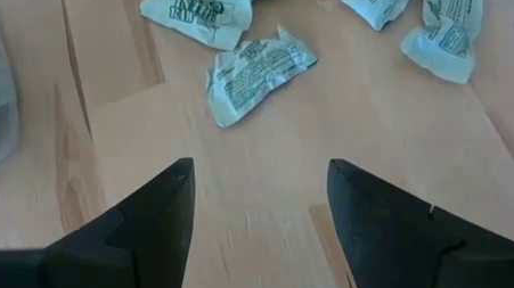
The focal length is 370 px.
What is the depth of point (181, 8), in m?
0.184
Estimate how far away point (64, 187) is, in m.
0.176
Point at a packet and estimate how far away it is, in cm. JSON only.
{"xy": [252, 68], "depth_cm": 17.0}
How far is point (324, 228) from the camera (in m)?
0.154
